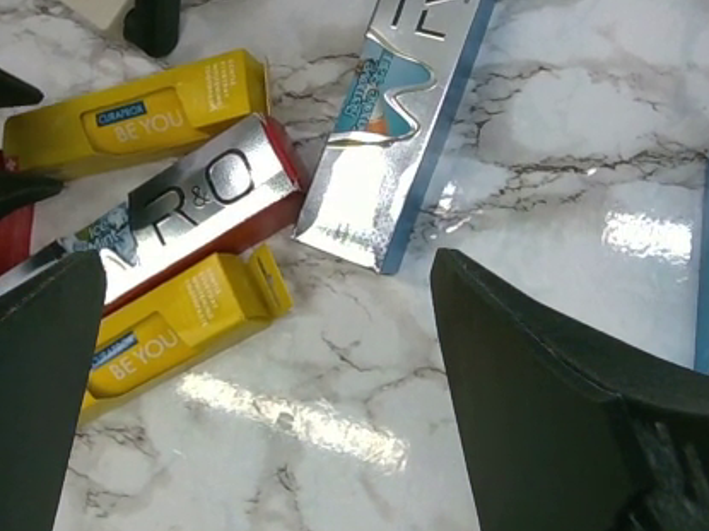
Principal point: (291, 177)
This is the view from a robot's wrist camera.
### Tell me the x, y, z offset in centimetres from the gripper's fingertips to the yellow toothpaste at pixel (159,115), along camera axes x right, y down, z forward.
[-6.6, -5.4, 21.9]

